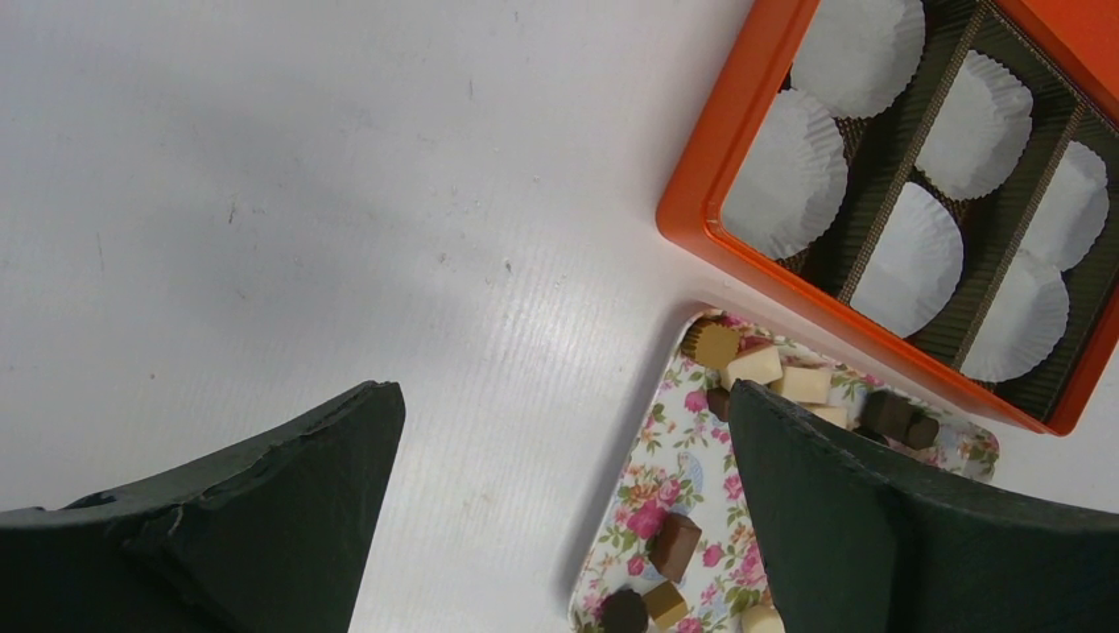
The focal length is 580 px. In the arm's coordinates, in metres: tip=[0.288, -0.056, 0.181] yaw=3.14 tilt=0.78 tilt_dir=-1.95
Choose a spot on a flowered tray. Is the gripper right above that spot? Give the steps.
Flowered tray: pixel (677, 478)
Spot straight below the gripper: (459, 309)
Gap right in the picture ≈ 0.130 m
Gap up in the picture ≈ -0.112 m
Picture right, in the arm's axes = (cos(yaw), sin(yaw)) = (cos(3.14), sin(3.14)) = (-1.000, 0.002)
Picture up, in the arm's axes = (-sin(yaw), cos(yaw)) = (-0.002, -1.000)
Move = gap right · picture right + gap up · picture up = 0.130 · (-1.000, 0.002) + (-0.112) · (-0.002, -1.000) = (-0.130, 0.112) m
New position = tip + move = (0.288, -0.056) + (-0.130, 0.112) = (0.158, 0.056) m
Length of the move = √((-0.130)² + 0.112²) = 0.172 m
Lined up (within 0.02 m)? 0.172 ≥ 0.02, so no
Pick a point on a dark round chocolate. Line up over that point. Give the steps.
Dark round chocolate: pixel (623, 607)
Spot straight below the gripper: (459, 309)
Gap right in the picture ≈ 0.090 m
Gap up in the picture ≈ -0.186 m
Picture right, in the arm's axes = (cos(yaw), sin(yaw)) = (cos(3.14), sin(3.14)) = (-1.000, 0.002)
Picture up, in the arm's axes = (-sin(yaw), cos(yaw)) = (-0.002, -1.000)
Move = gap right · picture right + gap up · picture up = 0.090 · (-1.000, 0.002) + (-0.186) · (-0.002, -1.000) = (-0.090, 0.186) m
New position = tip + move = (0.288, -0.056) + (-0.090, 0.186) = (0.198, 0.130) m
Length of the move = √((-0.090)² + 0.186²) = 0.207 m
Lined up before the move (within 0.02 m)? 0.207 ≥ 0.02, so no
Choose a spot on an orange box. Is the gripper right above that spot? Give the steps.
Orange box: pixel (1070, 32)
Spot straight below the gripper: (459, 309)
Gap right in the picture ≈ 0.343 m
Gap up in the picture ≈ 0.154 m
Picture right, in the arm's axes = (cos(yaw), sin(yaw)) = (cos(3.14), sin(3.14)) = (-1.000, 0.002)
Picture up, in the arm's axes = (-sin(yaw), cos(yaw)) = (-0.002, -1.000)
Move = gap right · picture right + gap up · picture up = 0.343 · (-1.000, 0.002) + 0.154 · (-0.002, -1.000) = (-0.343, -0.153) m
New position = tip + move = (0.288, -0.056) + (-0.343, -0.153) = (-0.055, -0.209) m
Length of the move = √((-0.343)² + (-0.153)²) = 0.376 m
Lined up (within 0.02 m)? 0.376 ≥ 0.02, so no
